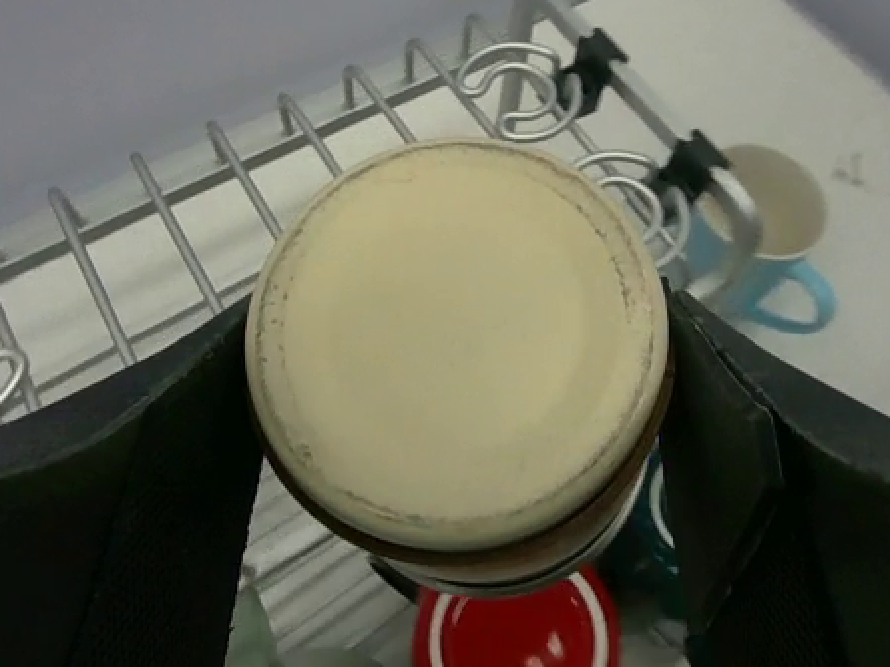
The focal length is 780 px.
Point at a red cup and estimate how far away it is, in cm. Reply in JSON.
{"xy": [550, 640], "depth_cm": 30.2}
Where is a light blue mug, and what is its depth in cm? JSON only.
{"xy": [785, 192], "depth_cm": 48.5}
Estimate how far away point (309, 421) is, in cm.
11.4
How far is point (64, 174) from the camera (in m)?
0.535
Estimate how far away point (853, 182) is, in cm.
60.6
